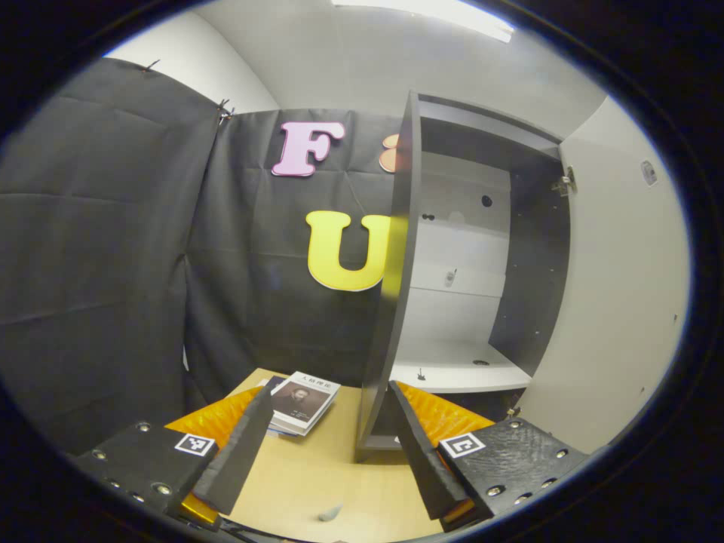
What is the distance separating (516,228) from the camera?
65.1 cm

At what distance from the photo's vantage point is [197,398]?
84.5 centimetres

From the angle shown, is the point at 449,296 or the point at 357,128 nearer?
the point at 449,296

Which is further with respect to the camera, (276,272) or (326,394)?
(276,272)

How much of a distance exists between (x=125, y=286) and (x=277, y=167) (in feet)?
2.88

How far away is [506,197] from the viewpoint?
68.8cm

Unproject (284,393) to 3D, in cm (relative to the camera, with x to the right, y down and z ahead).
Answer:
(-22.3, 42.3, 62.0)

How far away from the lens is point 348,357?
0.91 metres

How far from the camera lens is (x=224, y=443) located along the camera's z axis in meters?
0.07

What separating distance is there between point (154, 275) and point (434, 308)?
1037mm

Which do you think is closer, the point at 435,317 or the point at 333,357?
the point at 435,317

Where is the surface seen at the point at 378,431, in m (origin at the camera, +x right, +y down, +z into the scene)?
(0.057, 0.452, 0.479)

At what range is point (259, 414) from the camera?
0.357ft

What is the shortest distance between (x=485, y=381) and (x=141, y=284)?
114.9 cm

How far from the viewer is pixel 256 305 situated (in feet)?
2.99

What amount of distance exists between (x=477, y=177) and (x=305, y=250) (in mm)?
717

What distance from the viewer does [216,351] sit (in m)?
0.88
